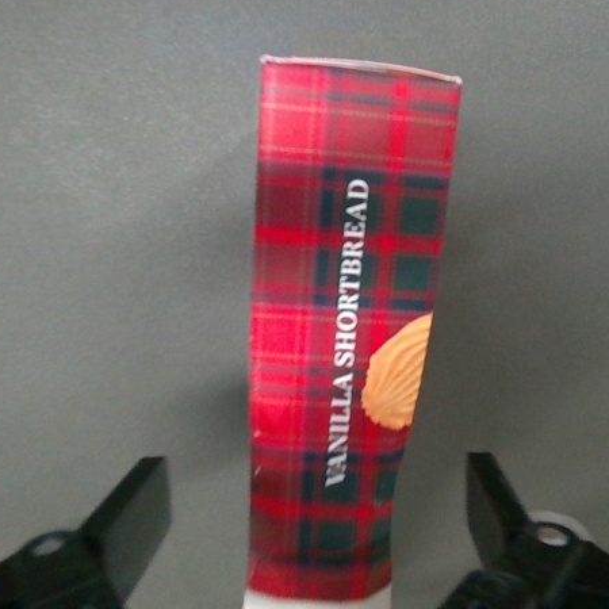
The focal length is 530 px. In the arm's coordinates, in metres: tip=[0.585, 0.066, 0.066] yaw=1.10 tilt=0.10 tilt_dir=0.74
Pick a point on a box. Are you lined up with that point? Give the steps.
Box: pixel (349, 298)
Spot straight below the gripper: (314, 459)
Gap right in the picture ≈ 0.009 m
Gap up in the picture ≈ 0.060 m
Picture right, in the arm's axes = (cos(yaw), sin(yaw)) = (cos(1.10), sin(1.10)) = (0.454, 0.891)
Picture up, in the arm's axes = (-sin(yaw), cos(yaw)) = (-0.891, 0.454)
Move = gap right * picture right + gap up * picture up = 0.009 * (0.454, 0.891) + 0.060 * (-0.891, 0.454) = (-0.049, 0.035) m
Goal = tip + move = (0.585, 0.066) + (-0.049, 0.035) = (0.536, 0.101) m
Distance to move = sqrt((-0.049)^2 + 0.035^2) = 0.060 m
Lined up (within 0.02 m)? 0.060 >= 0.02, so no
